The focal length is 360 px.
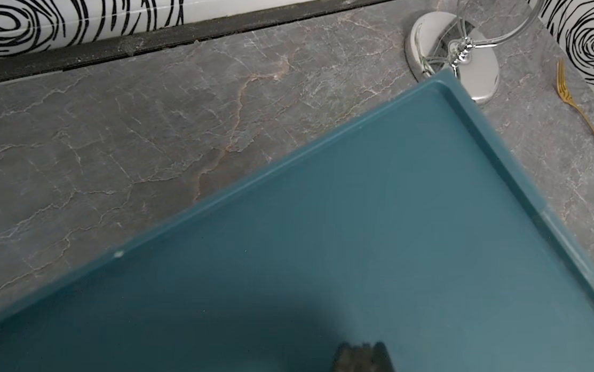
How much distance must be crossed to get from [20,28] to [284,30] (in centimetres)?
23.7

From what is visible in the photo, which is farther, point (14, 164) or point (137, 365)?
point (14, 164)

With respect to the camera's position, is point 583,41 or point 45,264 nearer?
point 45,264

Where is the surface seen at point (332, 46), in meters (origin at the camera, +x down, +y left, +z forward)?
(-0.160, -0.045, 0.425)

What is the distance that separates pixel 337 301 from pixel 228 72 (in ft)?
1.05

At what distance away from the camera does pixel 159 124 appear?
349 mm

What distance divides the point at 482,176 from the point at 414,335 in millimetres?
61

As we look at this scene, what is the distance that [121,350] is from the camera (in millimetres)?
106

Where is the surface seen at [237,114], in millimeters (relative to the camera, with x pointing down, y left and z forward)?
(-68, 56, 369)

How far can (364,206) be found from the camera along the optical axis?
4.62 inches

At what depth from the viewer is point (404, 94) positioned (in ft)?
0.44

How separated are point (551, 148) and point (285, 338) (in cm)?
51.5

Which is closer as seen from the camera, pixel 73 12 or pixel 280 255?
pixel 280 255

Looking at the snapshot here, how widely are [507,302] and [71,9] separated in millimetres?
407

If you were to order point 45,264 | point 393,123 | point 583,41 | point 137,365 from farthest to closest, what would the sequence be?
point 583,41 > point 45,264 > point 393,123 > point 137,365

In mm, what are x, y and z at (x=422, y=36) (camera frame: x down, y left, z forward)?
(-190, -171, 450)

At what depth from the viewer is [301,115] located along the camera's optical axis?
385 millimetres

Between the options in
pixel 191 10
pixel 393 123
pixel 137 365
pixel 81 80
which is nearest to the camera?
pixel 137 365

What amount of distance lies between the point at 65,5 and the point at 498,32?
0.56m

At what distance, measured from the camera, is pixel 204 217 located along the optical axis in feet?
0.37

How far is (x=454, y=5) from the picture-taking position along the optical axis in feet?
1.68

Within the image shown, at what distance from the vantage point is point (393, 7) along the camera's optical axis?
1.557ft

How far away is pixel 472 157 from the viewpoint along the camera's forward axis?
0.13m
